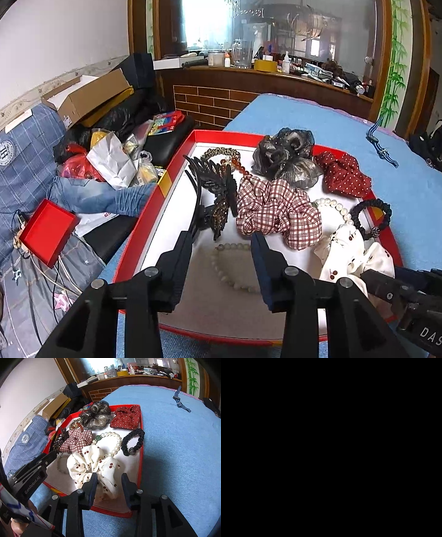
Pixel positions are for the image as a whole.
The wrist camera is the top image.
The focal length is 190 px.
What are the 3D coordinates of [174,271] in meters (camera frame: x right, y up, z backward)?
(-0.022, -0.043, -0.078)

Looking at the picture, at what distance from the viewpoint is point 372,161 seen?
12.13 inches

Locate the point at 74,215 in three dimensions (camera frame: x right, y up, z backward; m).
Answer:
(-0.558, -0.132, -0.534)

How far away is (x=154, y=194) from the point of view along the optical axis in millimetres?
175

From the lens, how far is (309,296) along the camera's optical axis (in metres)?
0.06

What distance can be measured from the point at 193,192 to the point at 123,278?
12.2 cm

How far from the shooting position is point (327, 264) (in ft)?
0.35

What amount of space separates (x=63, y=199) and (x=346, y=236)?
0.86 metres

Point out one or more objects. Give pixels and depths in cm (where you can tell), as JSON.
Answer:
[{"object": "white floor", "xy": [169, 225], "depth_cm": 17.7}, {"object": "pale grey-green bead bracelet", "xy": [224, 267]}]

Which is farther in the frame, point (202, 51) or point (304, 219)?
point (202, 51)

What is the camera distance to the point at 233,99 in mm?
861

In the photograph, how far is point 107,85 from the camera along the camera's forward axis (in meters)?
0.67

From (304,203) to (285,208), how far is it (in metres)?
0.02

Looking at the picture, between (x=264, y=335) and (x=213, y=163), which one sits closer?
(x=264, y=335)

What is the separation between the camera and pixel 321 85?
0.65 m

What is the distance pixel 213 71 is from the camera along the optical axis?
81.9 centimetres

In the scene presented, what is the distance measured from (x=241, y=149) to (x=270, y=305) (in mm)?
242

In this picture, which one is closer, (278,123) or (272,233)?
(272,233)
